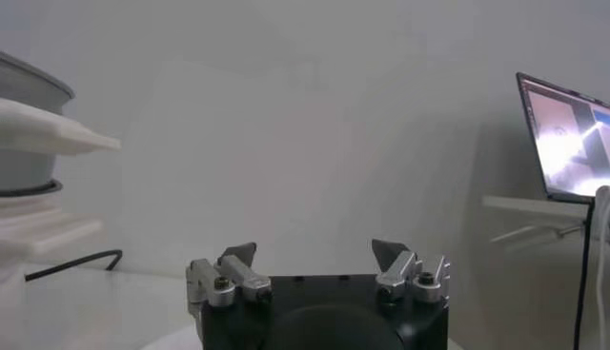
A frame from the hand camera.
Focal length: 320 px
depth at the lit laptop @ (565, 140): 59.2cm
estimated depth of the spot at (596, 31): 77.3cm
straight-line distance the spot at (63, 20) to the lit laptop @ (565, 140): 86.8cm
